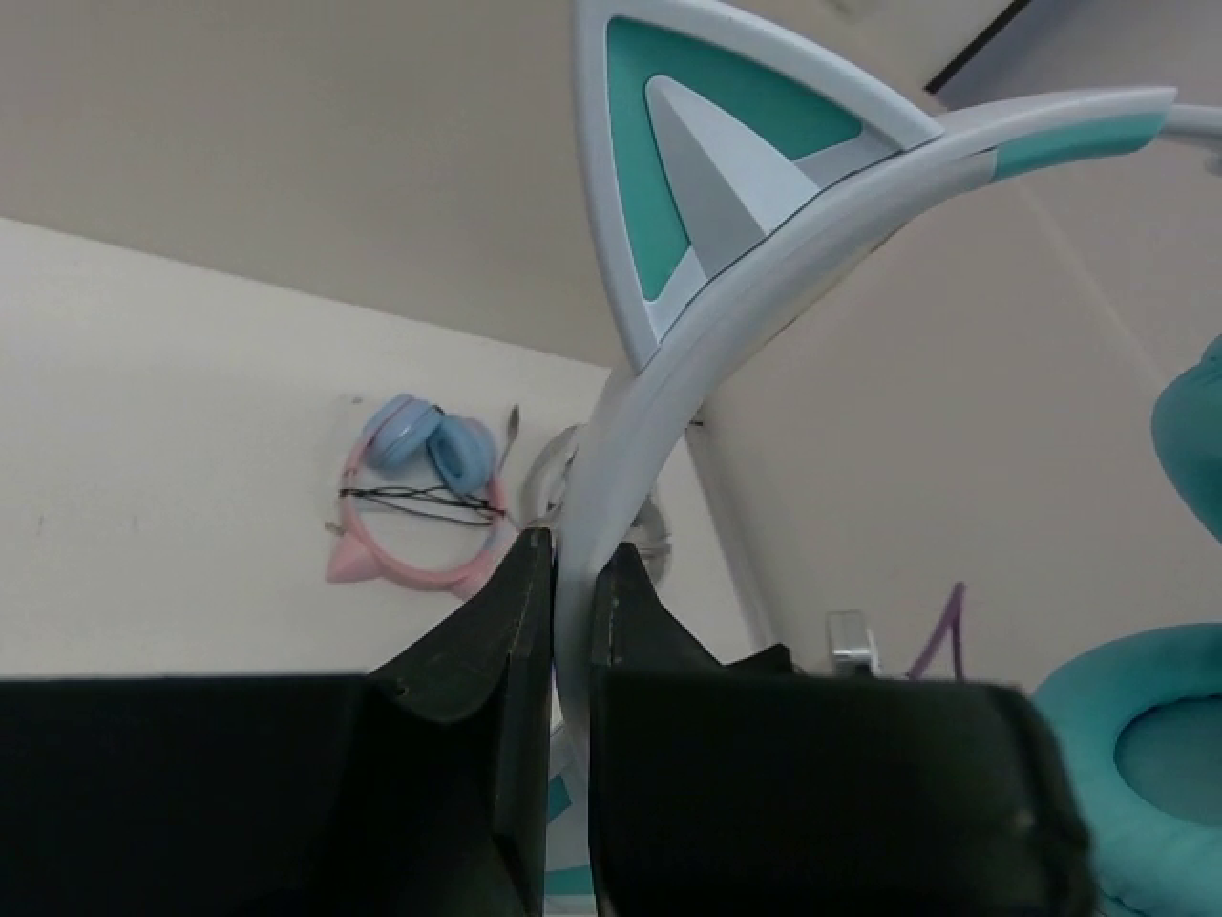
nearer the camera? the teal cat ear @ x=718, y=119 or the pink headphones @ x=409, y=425 teal cat ear
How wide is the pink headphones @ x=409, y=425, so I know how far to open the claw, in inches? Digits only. 7.0
